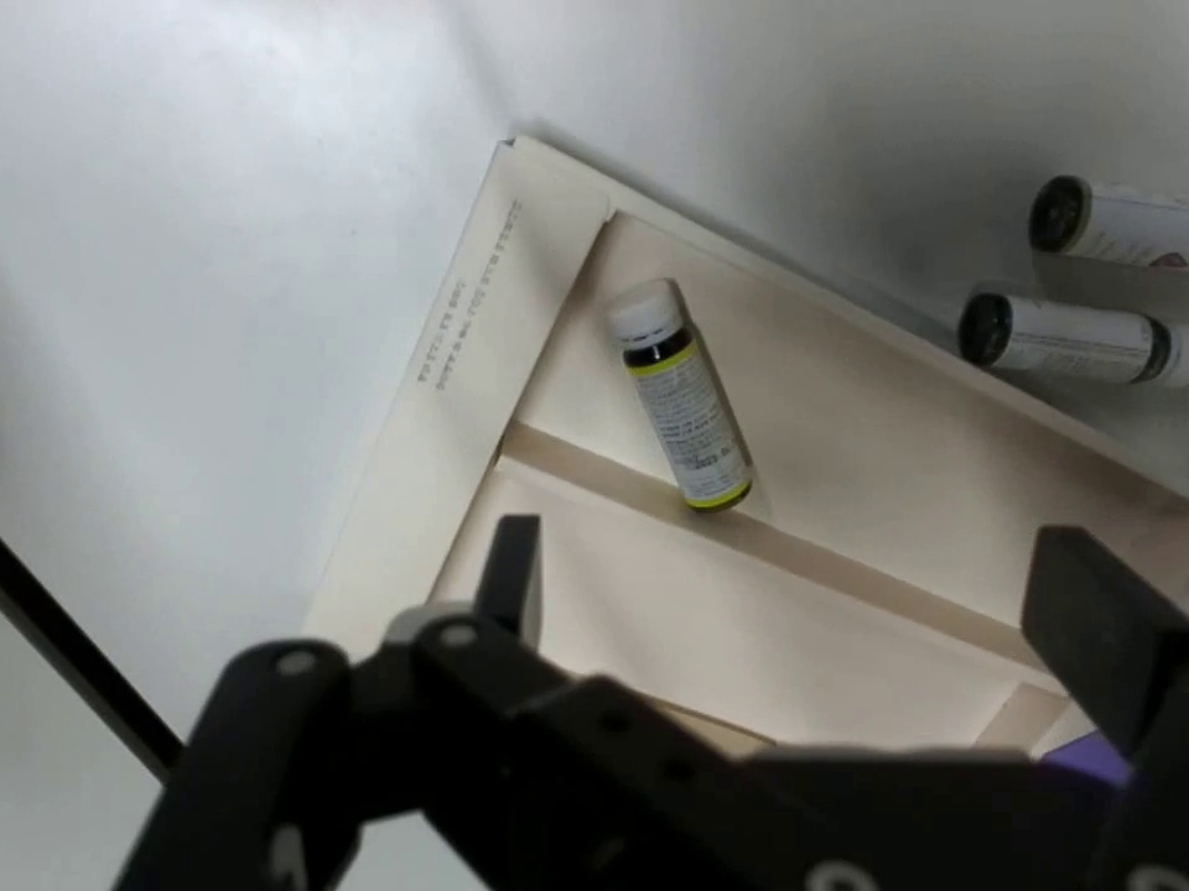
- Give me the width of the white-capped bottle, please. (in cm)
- The estimated width of the white-capped bottle is 2.6 centimetres.
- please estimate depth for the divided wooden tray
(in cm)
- From the lens, the divided wooden tray is about 33.0 centimetres away.
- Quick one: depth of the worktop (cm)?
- The range from the camera to the worktop is 28.3 centimetres.
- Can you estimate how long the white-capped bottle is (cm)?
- Measured along its longest side, the white-capped bottle is about 8.1 centimetres.
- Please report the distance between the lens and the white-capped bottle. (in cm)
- The range from the camera to the white-capped bottle is 29.2 centimetres.
